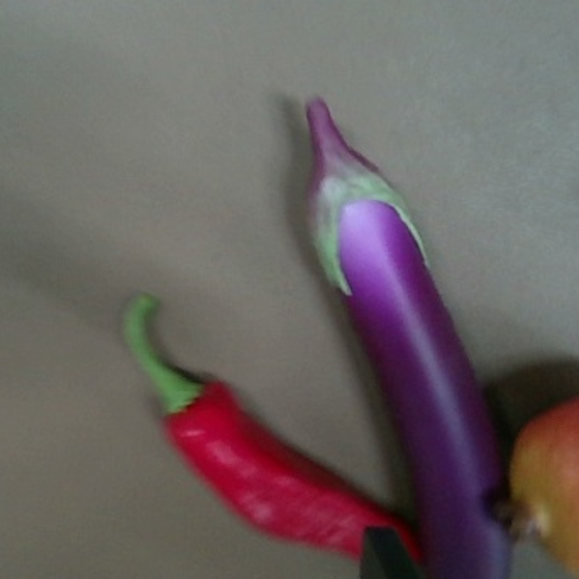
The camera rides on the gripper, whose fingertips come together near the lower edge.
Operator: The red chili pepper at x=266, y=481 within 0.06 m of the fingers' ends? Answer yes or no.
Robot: No
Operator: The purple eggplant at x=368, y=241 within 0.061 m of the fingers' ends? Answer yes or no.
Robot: No
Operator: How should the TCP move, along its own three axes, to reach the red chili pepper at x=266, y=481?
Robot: Right by 0.035 m, down by 0.023 m, forward by 0.127 m
